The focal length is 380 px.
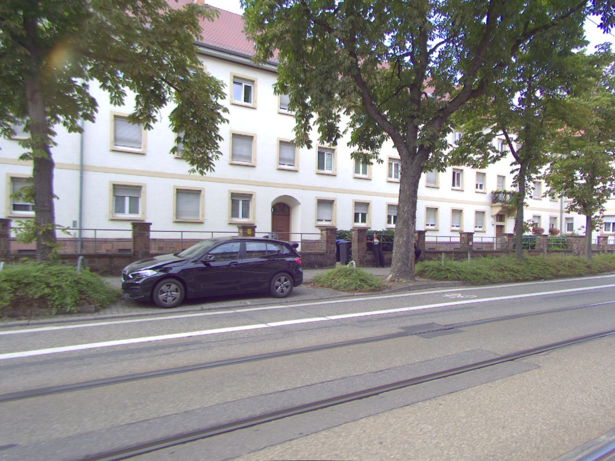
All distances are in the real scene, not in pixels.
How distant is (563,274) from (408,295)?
997cm

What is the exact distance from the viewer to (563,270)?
1555cm

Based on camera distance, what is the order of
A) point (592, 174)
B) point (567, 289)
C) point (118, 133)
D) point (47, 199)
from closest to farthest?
point (47, 199) → point (567, 289) → point (118, 133) → point (592, 174)

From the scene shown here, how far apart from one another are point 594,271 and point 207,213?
18414 mm

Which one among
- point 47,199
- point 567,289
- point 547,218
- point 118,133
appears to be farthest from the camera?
point 547,218

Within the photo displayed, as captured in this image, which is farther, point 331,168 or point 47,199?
point 331,168

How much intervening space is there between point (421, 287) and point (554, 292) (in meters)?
3.47

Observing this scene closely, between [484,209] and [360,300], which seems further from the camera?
[484,209]

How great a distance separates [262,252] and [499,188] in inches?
1024

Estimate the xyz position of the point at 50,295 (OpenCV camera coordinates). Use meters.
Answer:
(-4.85, 1.18, 7.20)

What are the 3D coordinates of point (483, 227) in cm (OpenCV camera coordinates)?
(1425, -25, 3039)

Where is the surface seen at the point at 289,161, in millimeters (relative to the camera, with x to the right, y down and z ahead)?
(-1027, -3812, 21733)

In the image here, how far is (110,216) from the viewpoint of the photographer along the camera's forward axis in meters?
17.1

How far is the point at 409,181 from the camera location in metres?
12.3

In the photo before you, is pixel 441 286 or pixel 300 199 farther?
pixel 300 199

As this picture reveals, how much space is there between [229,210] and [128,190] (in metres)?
4.89

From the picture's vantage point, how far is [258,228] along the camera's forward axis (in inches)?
815

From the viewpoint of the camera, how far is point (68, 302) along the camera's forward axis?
7283 millimetres

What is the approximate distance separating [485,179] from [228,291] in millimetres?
27490

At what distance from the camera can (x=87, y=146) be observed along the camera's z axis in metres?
16.6

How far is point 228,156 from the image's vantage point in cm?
1978

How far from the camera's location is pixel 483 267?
13457mm

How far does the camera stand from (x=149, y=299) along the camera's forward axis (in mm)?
8668
